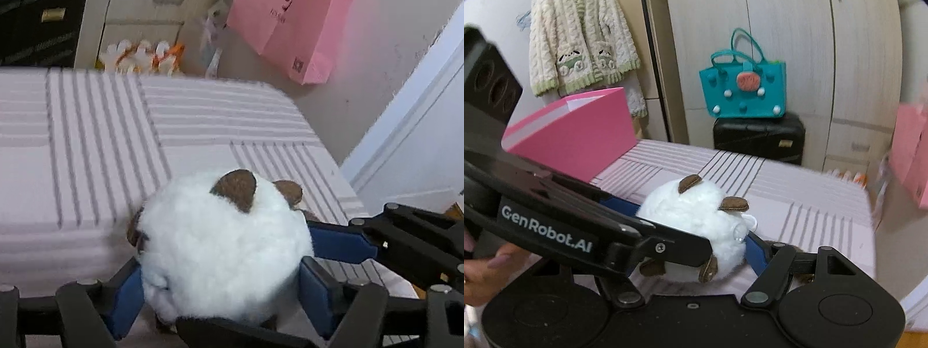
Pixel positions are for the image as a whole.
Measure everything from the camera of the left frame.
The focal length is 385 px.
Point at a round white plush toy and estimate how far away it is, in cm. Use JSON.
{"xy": [223, 251], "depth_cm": 12.5}
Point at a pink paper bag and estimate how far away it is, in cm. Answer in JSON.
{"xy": [292, 12], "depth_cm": 76.4}
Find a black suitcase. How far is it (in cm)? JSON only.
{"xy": [0, 17], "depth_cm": 57.2}
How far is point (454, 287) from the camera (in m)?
0.132
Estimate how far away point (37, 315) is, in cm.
8.4
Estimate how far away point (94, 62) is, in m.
1.039
